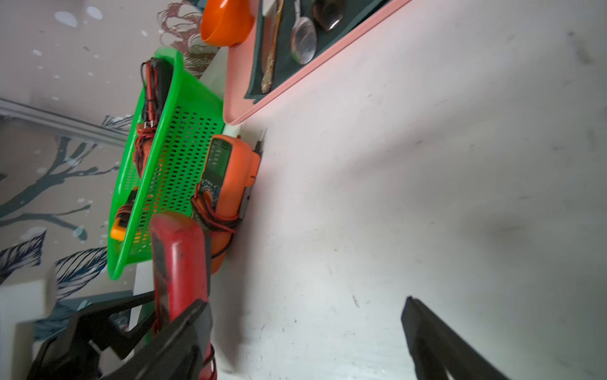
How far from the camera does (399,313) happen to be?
0.146 m

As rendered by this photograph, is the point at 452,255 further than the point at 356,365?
No

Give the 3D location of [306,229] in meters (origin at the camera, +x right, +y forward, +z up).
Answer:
(0.002, 0.214, -0.039)

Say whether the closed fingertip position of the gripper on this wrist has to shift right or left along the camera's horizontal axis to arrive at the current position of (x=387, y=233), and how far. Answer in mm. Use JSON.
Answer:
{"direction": "right", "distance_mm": 62}

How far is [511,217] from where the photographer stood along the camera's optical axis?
11.7 cm

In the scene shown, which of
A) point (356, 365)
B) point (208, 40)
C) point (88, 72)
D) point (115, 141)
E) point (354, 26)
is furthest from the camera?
point (115, 141)

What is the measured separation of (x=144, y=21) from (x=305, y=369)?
0.659 m

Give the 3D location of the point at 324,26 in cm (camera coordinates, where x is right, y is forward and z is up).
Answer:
(2.1, 23.3, 16.4)

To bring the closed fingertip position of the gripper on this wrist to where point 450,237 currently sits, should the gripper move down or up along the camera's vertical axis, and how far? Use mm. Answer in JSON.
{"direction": "up", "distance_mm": 21}

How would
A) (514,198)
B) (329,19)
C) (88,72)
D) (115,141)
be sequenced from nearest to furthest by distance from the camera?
(514,198)
(329,19)
(88,72)
(115,141)

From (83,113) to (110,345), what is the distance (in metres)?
0.741

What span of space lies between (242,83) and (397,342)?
0.374m

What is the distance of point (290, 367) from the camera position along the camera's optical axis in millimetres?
199

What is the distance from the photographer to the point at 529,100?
0.395ft

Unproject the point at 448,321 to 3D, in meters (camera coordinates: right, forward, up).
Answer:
(0.087, 0.128, -0.075)

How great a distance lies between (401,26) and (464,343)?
21.1 centimetres

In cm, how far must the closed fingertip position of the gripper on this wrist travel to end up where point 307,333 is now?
12.2

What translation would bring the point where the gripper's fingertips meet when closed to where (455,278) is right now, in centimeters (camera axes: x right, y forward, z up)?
(9.1, 3.4, -0.1)

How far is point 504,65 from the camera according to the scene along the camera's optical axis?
0.428ft

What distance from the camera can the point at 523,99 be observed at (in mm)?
122

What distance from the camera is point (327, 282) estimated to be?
7.40 inches

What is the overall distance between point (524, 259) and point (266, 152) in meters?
0.251

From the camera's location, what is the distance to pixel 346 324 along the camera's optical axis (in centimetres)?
17.0

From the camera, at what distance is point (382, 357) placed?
148 mm

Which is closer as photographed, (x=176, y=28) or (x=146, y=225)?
(x=146, y=225)

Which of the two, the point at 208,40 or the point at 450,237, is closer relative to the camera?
the point at 450,237

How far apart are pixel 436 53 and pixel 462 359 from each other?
0.178 meters
